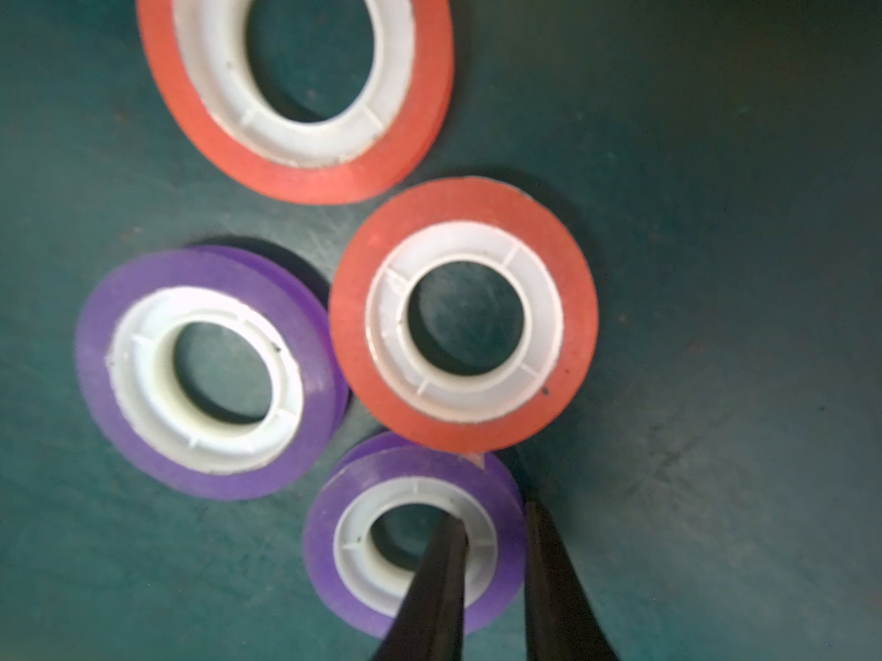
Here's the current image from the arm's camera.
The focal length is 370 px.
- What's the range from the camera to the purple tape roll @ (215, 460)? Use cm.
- 8.5 cm
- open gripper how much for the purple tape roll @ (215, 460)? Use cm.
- 5.5 cm
